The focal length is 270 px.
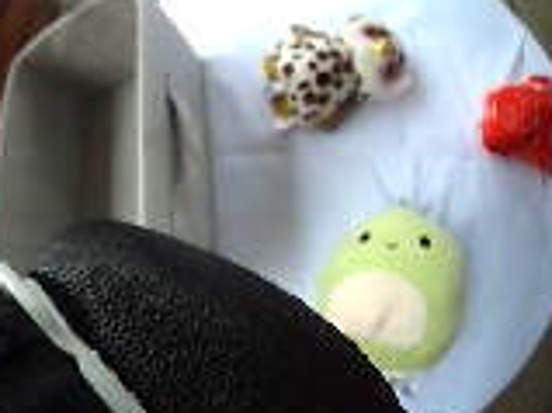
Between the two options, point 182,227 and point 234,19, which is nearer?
point 182,227

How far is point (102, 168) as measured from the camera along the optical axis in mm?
317

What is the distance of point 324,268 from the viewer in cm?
28.8

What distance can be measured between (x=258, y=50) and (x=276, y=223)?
207 mm

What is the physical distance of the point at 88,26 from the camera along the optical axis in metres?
0.212

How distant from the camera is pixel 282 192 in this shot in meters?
0.299

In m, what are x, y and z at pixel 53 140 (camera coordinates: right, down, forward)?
(-0.295, -0.090, 0.275)

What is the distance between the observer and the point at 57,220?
0.280 metres

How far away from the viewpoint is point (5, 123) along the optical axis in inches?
7.98

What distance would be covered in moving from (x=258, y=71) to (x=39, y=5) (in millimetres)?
1438

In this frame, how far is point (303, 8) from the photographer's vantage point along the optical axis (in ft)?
1.024

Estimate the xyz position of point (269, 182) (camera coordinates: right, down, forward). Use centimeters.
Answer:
(-0.7, -2.5, 30.2)

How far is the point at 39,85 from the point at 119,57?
13.2 cm

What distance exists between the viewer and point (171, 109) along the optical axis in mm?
211

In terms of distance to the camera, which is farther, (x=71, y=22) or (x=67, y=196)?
(x=67, y=196)

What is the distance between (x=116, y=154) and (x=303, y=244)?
0.260 metres

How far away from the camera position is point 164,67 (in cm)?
20.5

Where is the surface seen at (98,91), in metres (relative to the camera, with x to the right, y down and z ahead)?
(-0.251, -0.178, 0.323)

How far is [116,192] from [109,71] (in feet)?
0.582

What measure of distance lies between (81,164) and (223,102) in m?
0.231

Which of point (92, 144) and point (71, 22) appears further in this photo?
point (92, 144)
